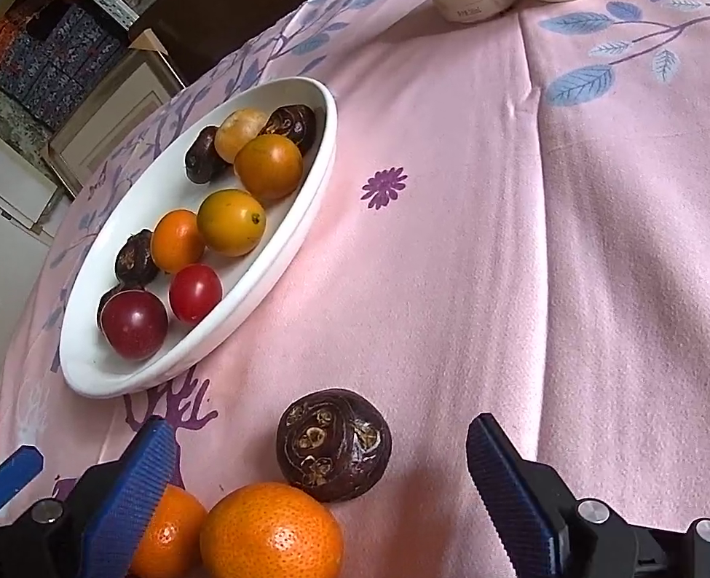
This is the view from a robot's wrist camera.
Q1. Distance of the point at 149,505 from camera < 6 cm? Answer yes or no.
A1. no

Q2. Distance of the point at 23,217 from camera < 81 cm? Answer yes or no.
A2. no

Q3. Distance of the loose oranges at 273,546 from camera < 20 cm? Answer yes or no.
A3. yes

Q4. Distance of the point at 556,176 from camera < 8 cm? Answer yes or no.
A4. no

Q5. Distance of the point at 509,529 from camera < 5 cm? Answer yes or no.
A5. no

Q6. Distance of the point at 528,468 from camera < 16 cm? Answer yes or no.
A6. yes

